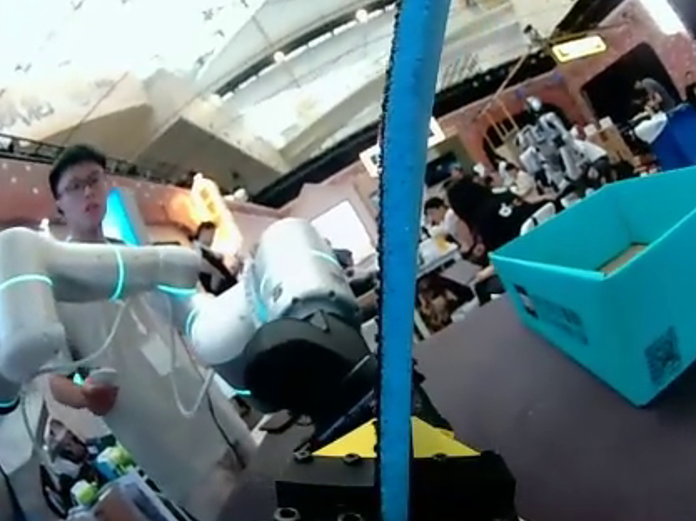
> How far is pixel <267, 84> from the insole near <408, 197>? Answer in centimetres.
667.3 centimetres
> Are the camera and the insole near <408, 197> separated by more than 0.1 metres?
No
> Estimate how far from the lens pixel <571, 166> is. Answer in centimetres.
354.6 centimetres
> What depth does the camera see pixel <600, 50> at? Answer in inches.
163.8 inches
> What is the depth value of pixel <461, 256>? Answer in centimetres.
250.4 centimetres
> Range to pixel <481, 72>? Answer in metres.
6.704 metres
